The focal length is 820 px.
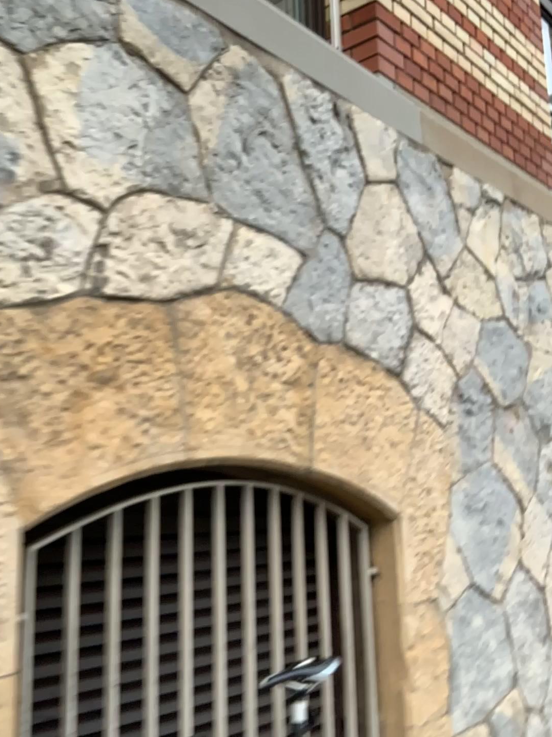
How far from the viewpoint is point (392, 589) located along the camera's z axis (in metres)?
2.51

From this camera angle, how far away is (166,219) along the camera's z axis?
1966 millimetres

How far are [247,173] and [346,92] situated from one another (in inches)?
26.3

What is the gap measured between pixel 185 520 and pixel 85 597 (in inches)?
11.8

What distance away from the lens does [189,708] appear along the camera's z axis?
205 cm

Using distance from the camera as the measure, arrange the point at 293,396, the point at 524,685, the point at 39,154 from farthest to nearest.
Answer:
the point at 524,685 → the point at 293,396 → the point at 39,154

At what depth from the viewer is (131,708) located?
2051 mm

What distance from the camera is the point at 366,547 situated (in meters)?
2.48

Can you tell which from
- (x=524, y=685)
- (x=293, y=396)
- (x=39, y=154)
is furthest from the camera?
(x=524, y=685)

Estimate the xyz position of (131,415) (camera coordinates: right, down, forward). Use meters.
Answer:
(-0.32, 0.10, 1.82)

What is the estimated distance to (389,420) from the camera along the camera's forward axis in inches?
101

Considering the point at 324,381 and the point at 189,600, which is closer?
the point at 189,600

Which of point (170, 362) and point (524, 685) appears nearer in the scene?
point (170, 362)

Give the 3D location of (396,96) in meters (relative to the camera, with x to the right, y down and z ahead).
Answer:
(0.43, -0.97, 2.89)

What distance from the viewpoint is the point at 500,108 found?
12.9 feet

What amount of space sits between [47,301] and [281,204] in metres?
0.87

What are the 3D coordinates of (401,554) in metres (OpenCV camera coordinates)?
(0.38, 0.57, 2.54)

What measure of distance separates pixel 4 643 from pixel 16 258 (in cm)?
73

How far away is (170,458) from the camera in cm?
188

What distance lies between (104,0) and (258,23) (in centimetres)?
61

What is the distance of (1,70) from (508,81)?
120 inches

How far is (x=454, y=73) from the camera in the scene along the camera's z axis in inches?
140

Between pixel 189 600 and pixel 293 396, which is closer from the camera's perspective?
pixel 189 600
